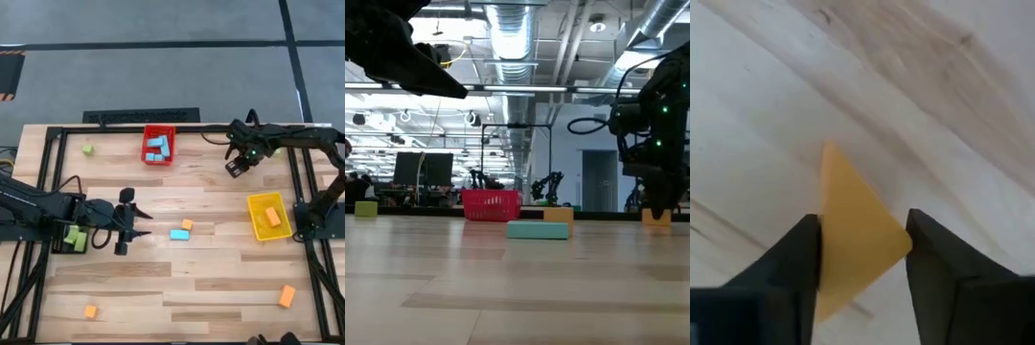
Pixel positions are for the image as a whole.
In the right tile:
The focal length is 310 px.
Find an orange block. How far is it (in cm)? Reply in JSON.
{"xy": [855, 235], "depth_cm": 9.4}
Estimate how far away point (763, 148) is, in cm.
11.4
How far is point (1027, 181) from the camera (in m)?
0.121
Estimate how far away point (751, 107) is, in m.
0.111
